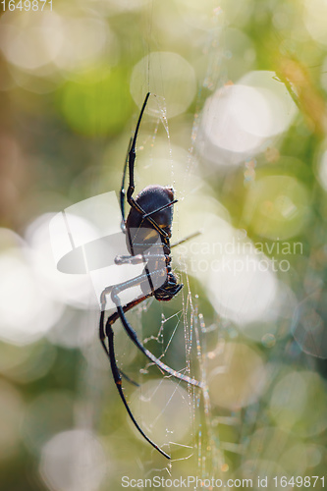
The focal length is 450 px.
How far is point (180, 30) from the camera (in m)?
0.204
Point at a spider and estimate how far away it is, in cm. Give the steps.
Location: (137, 243)
Edge pixels: (143, 437), (149, 92)
Size in pixels = sqrt((149 - 143)^2 + (437 - 92)^2) = 345 px
Real size: about 10.3 cm
Distance from the camera = focal length * real size / size in pixels = 450 * 10.3 / 345 = 13.4 cm
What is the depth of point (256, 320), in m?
0.202
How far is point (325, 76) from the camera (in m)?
0.133
